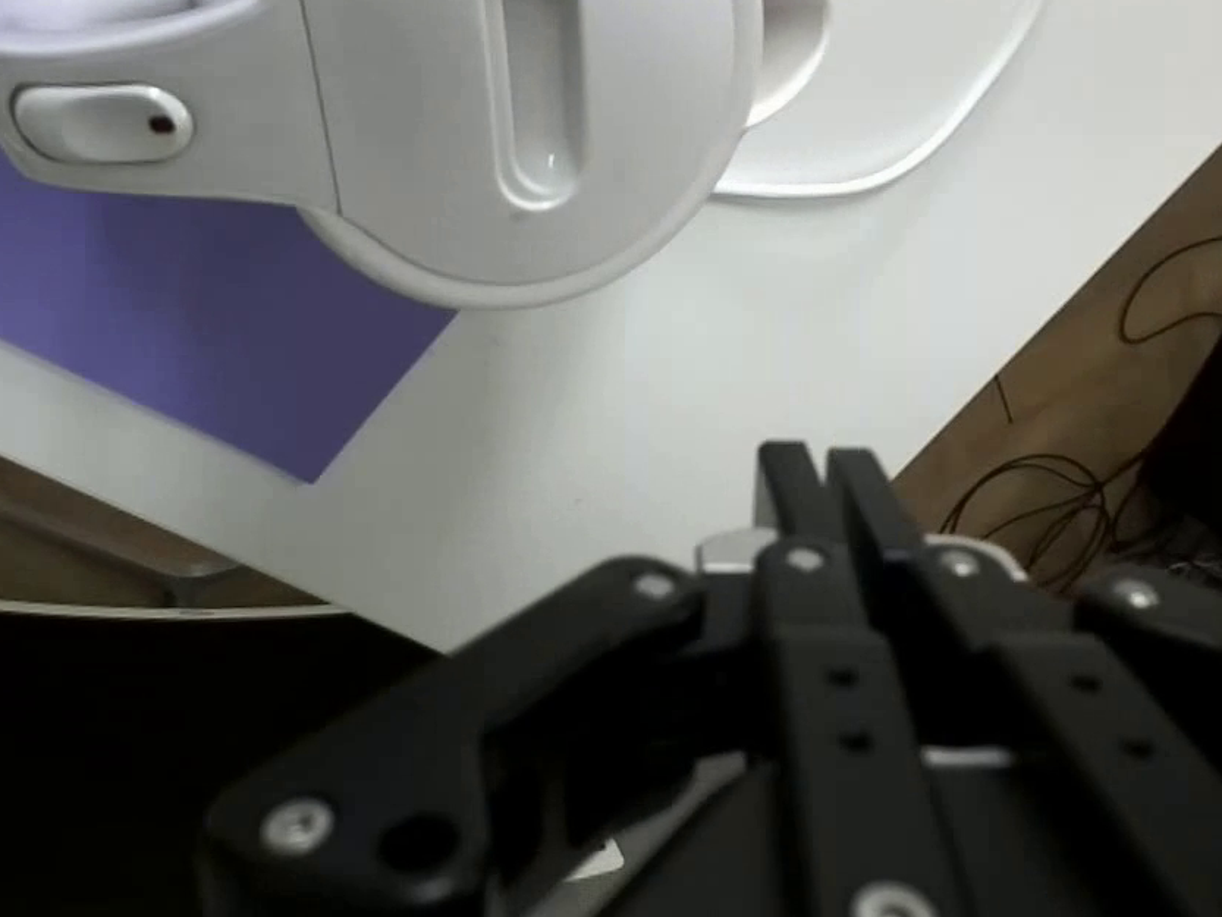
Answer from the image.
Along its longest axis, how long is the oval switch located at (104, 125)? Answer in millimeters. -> About 39 millimeters
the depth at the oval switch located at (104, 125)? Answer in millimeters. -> About 225 millimeters
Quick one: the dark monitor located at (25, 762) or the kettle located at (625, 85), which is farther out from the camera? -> The dark monitor
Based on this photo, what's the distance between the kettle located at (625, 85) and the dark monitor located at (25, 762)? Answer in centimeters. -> About 105.8 centimeters
